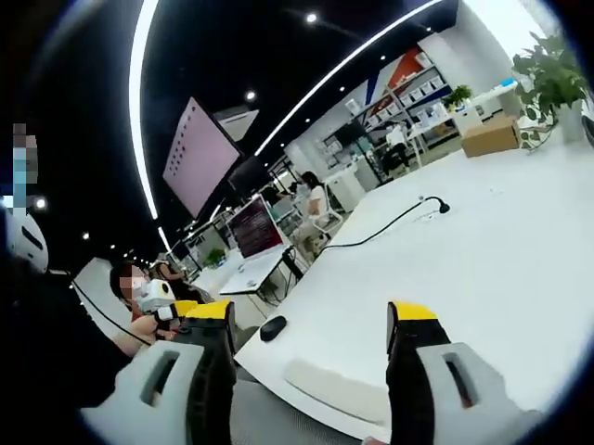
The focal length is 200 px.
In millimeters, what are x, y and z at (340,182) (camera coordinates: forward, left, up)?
(3882, -664, 701)

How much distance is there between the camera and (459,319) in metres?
0.20

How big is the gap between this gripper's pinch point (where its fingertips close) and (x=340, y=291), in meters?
0.41

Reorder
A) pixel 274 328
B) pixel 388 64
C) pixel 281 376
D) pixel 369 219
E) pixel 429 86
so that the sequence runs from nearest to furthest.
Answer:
pixel 281 376 < pixel 274 328 < pixel 369 219 < pixel 429 86 < pixel 388 64

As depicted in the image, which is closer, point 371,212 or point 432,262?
point 432,262

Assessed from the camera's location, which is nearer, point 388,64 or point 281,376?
point 281,376

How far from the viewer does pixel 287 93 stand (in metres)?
3.90

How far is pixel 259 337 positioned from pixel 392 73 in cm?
606.3

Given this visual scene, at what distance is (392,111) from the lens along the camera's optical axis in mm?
4519

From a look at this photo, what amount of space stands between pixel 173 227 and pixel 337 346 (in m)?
5.62

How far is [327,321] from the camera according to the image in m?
0.42

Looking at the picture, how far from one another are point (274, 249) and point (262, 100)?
3988mm

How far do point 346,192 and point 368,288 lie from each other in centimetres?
357.4

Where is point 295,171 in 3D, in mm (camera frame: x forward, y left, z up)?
(5913, 354, 1379)

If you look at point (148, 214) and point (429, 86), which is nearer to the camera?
point (429, 86)

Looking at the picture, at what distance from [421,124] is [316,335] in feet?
11.58

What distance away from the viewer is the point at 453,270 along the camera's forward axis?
0.982 ft

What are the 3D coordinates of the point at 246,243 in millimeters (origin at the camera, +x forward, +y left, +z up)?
(940, 302, -132)

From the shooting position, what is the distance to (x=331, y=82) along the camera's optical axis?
473.4cm

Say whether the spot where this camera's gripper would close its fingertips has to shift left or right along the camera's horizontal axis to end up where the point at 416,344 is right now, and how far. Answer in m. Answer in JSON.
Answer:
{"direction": "right", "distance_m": 0.033}

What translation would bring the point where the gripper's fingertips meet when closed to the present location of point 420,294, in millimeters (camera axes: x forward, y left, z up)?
(187, -210, -95)

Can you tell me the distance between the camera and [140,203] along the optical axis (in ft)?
11.26

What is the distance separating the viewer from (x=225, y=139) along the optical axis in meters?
0.62

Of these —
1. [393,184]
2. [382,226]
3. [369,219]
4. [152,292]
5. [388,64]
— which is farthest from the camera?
[388,64]

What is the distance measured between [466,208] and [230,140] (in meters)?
0.78

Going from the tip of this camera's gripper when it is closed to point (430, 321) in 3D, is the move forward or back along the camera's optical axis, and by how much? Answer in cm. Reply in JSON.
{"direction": "back", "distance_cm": 5.7}

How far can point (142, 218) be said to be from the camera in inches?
149.89
